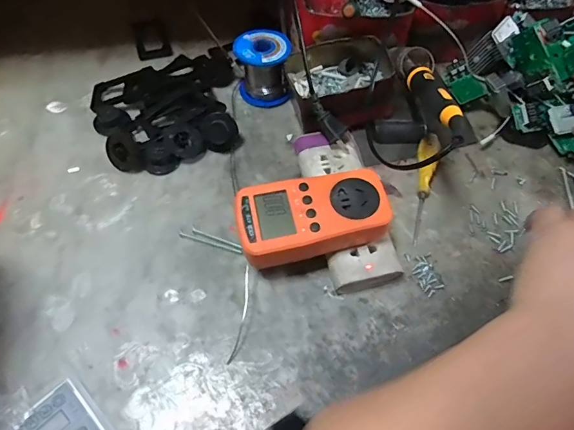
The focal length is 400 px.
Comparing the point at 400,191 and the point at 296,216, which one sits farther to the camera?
the point at 400,191

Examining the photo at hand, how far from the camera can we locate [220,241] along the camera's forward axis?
387 millimetres

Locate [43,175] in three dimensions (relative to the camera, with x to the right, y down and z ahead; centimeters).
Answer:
(-24.6, -4.0, 42.7)

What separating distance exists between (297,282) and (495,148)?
0.287 meters

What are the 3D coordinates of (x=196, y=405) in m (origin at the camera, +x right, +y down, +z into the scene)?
(-0.069, 0.147, 0.314)

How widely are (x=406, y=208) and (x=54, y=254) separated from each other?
339 mm

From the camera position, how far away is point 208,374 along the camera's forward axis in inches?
12.80

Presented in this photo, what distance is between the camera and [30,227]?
1.302 ft

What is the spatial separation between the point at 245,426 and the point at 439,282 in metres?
0.204

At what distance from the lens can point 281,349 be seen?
33.4cm

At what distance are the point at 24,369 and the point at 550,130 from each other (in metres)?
0.566

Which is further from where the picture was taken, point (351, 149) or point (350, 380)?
point (351, 149)

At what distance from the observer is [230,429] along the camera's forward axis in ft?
1.000

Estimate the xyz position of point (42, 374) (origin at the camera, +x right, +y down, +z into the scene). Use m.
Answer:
(-0.190, 0.125, 0.328)

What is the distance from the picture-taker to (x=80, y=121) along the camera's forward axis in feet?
1.512

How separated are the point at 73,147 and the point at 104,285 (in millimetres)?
168

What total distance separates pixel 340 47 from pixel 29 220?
0.367 metres

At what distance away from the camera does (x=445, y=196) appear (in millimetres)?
415

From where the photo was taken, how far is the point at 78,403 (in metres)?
0.317

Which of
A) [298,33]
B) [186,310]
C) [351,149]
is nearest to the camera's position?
[186,310]

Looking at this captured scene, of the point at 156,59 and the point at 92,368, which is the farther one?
the point at 156,59

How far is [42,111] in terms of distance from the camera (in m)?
0.474

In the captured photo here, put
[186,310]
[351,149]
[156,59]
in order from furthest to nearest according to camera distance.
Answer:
1. [156,59]
2. [351,149]
3. [186,310]
